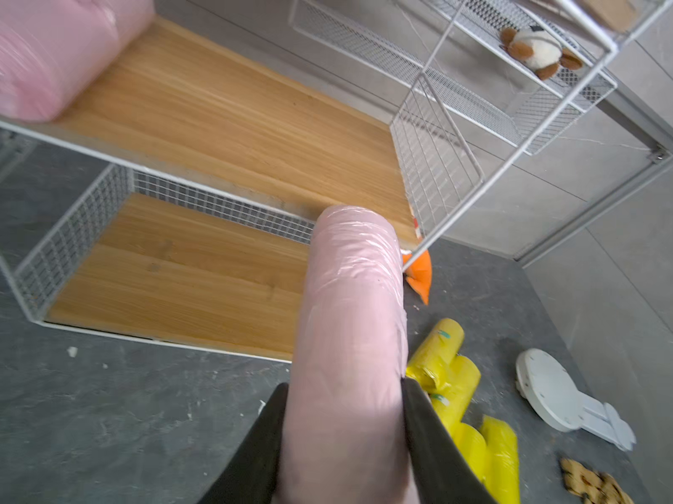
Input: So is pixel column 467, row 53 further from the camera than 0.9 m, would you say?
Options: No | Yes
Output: No
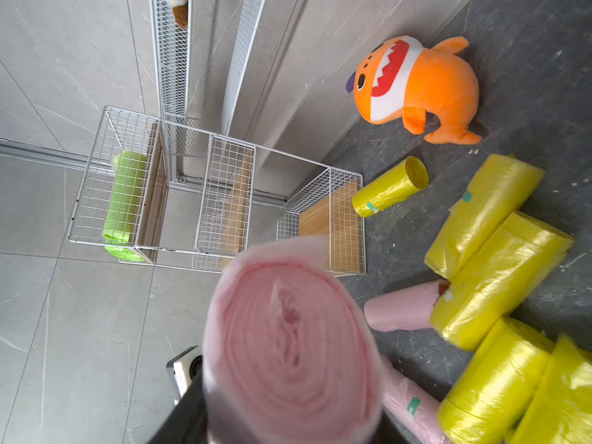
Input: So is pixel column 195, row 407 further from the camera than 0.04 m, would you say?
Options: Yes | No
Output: Yes
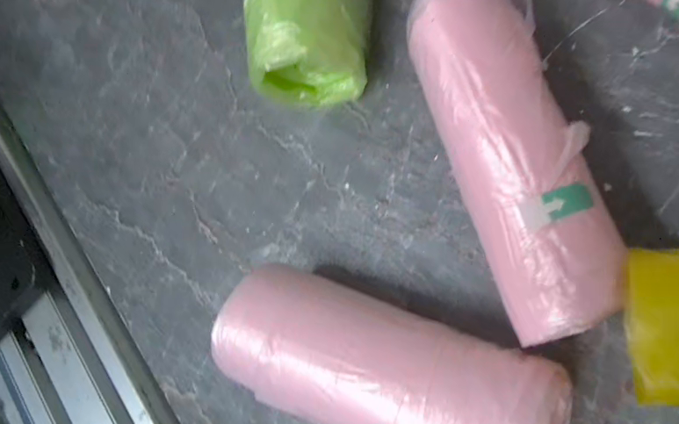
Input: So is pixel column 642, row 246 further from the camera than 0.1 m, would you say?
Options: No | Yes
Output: Yes
